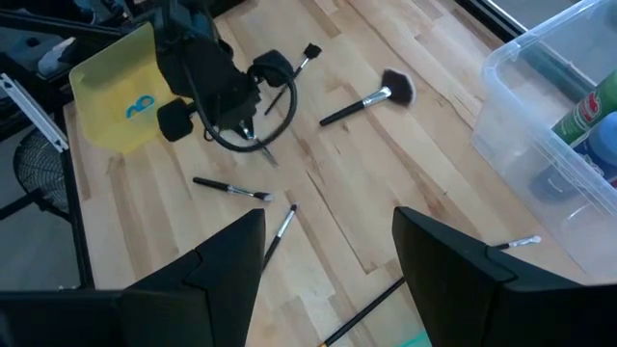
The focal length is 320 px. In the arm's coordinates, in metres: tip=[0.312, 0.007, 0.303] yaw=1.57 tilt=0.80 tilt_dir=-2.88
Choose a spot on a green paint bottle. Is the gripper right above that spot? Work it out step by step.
Green paint bottle: at (596, 105)
Going straight down, the gripper lands at: (382, 284)
Offset right in the image ≈ 0.233 m
Offset up in the image ≈ 0.160 m
Image right, in the arm's axes = (cos(yaw), sin(yaw)) = (cos(1.57), sin(1.57)) = (0.001, 1.000)
Image up, in the arm's axes = (-sin(yaw), cos(yaw)) = (-1.000, 0.001)
Move = offset right × image right + offset up × image up = 0.233 × (0.001, 1.000) + 0.160 × (-1.000, 0.001) = (-0.160, 0.233) m
Target = tip + move = (0.312, 0.007) + (-0.160, 0.233) = (0.152, 0.240) m
Distance to move = √((-0.160)² + 0.233²) = 0.283 m
Lined up (within 0.02 m)? 0.283 ≥ 0.02, so no
